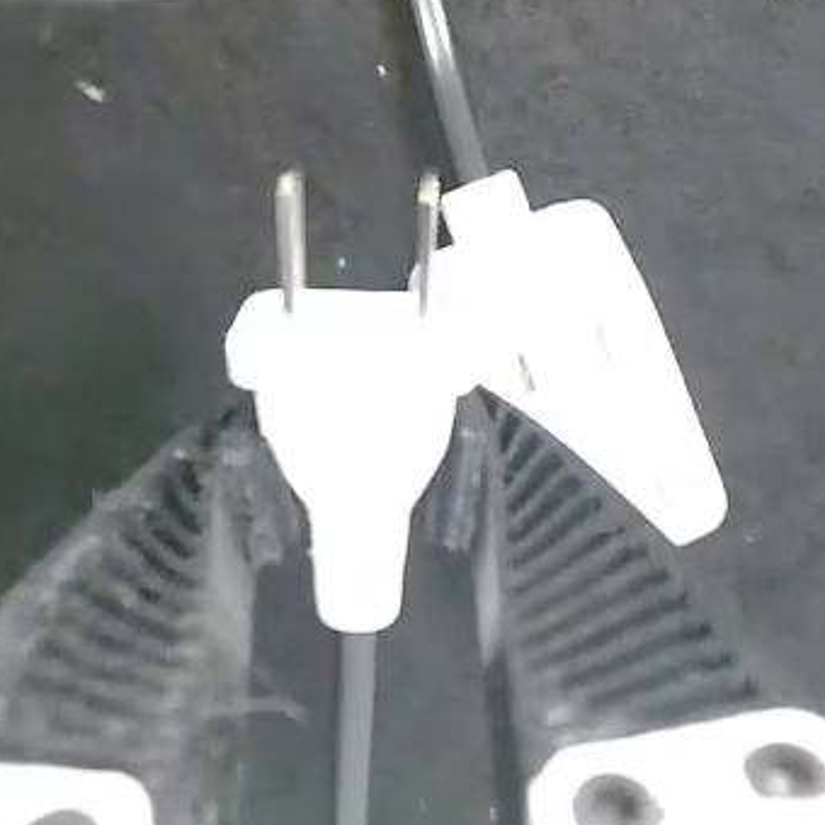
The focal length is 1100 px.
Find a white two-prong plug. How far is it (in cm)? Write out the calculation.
Location: (336, 404)
Edges: (259, 418), (476, 370)
Span in pixels = √((476 − 259)² + (418 − 370)²) = 222 px
True span ≈ 2.5 cm
Distance = focal length × true span ÷ span in pixels = 1100 × 2.5 ÷ 222 = 12.4 cm
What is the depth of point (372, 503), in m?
0.120
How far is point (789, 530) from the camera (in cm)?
17.5
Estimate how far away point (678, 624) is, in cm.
9.2
